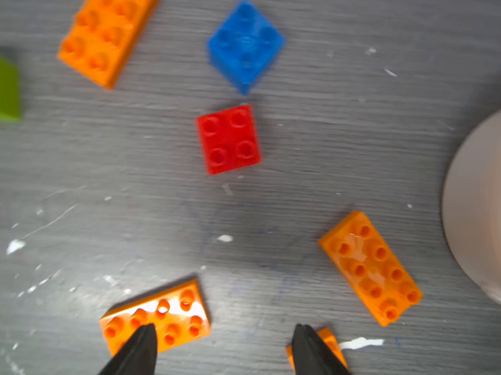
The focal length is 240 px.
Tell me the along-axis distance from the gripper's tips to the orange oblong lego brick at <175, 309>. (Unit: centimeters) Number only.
4.1
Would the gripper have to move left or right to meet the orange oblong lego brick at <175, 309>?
left
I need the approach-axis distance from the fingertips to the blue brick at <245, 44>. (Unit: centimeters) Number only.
8.7
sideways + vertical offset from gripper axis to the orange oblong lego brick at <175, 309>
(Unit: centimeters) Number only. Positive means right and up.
-3.6, -3.5
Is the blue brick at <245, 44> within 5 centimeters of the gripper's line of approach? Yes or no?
No
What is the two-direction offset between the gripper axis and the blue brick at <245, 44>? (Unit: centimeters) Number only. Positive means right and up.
0.5, 9.8
